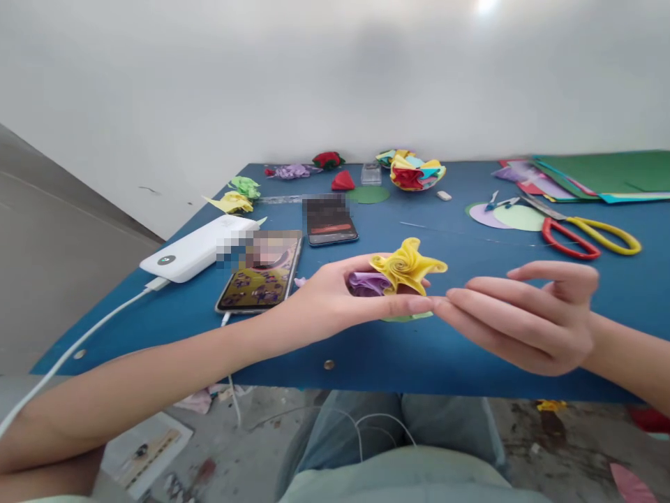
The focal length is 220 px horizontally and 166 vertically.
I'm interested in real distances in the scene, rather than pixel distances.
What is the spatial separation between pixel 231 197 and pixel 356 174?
10.78 inches

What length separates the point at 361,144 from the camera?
554 millimetres

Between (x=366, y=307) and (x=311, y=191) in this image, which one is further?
(x=311, y=191)

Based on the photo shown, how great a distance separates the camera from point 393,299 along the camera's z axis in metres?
0.14

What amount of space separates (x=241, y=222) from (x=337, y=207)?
16.0cm

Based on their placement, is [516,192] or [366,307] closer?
[366,307]

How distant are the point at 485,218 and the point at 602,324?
0.848 ft

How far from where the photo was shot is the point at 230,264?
1.022 feet

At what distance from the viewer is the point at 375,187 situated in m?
0.45

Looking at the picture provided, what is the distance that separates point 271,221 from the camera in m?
0.40

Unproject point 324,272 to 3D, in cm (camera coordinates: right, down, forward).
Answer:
(-0.8, 2.1, 16.9)

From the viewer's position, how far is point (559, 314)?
100mm

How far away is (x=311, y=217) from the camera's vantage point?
0.38 metres

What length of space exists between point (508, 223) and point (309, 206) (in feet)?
1.12

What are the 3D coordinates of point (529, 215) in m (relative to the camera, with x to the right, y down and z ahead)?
(0.325, -0.081, 0.334)

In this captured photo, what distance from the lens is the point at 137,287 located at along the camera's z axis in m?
0.31

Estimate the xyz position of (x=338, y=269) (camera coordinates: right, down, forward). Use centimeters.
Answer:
(0.3, 1.8, 16.7)

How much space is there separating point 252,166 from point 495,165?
2.018ft

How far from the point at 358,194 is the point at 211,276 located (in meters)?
0.31

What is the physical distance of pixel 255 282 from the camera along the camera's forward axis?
0.925 ft

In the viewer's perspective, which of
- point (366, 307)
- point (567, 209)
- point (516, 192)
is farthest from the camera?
point (516, 192)

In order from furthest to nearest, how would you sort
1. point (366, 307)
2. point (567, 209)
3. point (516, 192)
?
point (516, 192)
point (567, 209)
point (366, 307)
